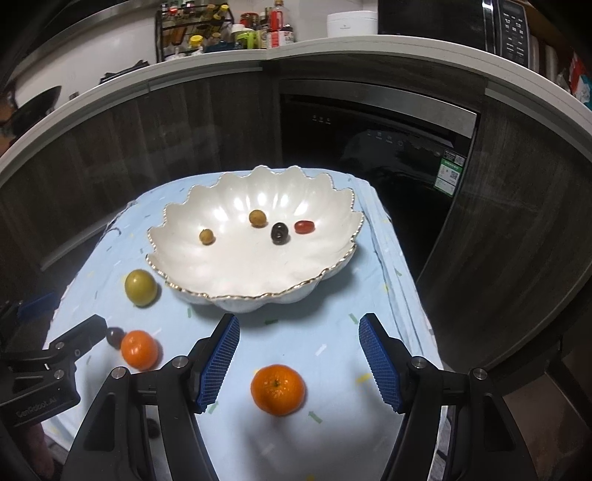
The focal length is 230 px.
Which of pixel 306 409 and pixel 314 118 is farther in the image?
pixel 314 118

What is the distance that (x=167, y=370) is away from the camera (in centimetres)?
6.6

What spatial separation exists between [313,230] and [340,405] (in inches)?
9.57

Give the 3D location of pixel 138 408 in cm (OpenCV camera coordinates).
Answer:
(-5.9, 5.6, 5.3)

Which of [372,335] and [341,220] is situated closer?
[372,335]

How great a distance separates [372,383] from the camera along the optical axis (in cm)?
18.4

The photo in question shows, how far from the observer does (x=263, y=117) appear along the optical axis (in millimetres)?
680

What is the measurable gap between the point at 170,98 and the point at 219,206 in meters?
0.433

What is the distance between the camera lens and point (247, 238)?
340 mm

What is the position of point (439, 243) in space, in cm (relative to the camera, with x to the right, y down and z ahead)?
(30.7, -2.4, 43.0)

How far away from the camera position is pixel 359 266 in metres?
0.297

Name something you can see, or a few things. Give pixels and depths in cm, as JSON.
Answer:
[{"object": "white scalloped bowl", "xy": [229, 299], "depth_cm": 18.0}]

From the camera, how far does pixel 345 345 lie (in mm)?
218

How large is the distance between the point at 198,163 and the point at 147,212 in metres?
0.302

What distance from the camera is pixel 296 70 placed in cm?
50.7

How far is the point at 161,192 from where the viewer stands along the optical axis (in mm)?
481

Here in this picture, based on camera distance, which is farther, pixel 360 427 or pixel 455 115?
pixel 455 115

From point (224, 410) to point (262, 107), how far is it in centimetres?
81.0
